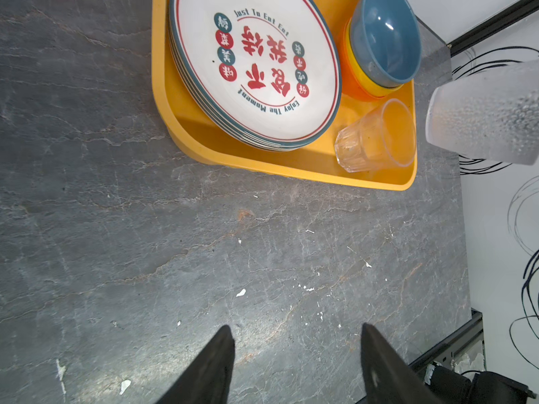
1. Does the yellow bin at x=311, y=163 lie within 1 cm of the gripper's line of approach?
no
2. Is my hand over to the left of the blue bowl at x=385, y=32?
yes
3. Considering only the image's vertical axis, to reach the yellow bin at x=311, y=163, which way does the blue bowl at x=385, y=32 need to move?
down
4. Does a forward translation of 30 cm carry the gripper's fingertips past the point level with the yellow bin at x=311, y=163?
yes
